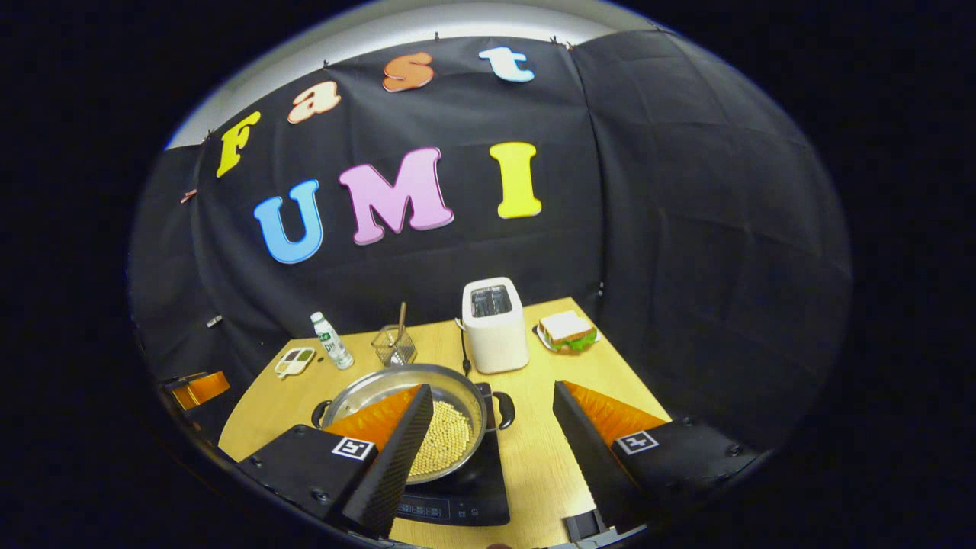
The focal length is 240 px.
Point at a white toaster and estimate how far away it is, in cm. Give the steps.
Position in the image: (492, 317)
Endpoints: (465, 329), (524, 320)
Apparent span = sqrt((524 - 465)^2 + (329 - 320)^2) = 60 px
Real span ≈ 12.0 cm
Distance = focal length * real span / apparent span = 240 * 12.0 / 60 = 48.0 cm
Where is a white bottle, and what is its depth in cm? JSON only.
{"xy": [326, 334], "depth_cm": 55.8}
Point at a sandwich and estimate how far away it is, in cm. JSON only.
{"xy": [567, 332], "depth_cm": 55.6}
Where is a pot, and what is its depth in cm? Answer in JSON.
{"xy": [452, 387], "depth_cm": 38.9}
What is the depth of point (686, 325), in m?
0.667
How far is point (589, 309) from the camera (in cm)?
107.2
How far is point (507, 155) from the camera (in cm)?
72.9
